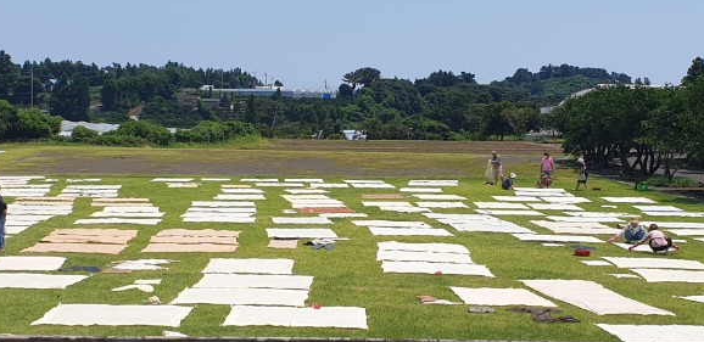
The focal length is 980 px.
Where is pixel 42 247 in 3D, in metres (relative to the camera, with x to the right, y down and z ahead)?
(-8.30, 2.06, 25.89)

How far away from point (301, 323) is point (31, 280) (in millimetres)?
7436

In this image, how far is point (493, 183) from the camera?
5153 centimetres

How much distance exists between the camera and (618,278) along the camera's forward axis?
916 inches

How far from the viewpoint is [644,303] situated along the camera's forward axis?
19.7 m

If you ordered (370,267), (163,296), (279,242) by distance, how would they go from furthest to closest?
(279,242) → (370,267) → (163,296)

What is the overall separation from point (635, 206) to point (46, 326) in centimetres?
3152

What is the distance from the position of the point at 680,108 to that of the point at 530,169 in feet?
43.2

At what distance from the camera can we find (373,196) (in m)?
44.1

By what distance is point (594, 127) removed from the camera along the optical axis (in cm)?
6855

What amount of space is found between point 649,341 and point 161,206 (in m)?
25.4

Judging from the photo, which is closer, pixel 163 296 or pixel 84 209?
pixel 163 296

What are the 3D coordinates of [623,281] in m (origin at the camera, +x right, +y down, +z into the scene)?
(6.23, 2.56, 22.73)

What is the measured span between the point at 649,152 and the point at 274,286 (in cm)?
5004

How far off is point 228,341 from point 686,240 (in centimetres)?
2024

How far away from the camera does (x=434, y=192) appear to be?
46209 mm

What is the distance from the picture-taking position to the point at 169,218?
34.0 meters

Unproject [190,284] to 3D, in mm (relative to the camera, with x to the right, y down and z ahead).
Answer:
(-3446, 2418, 20729)

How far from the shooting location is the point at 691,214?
130ft

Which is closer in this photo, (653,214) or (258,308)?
(258,308)

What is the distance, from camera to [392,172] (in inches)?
2367

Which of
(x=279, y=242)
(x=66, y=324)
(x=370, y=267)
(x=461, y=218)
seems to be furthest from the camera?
(x=461, y=218)
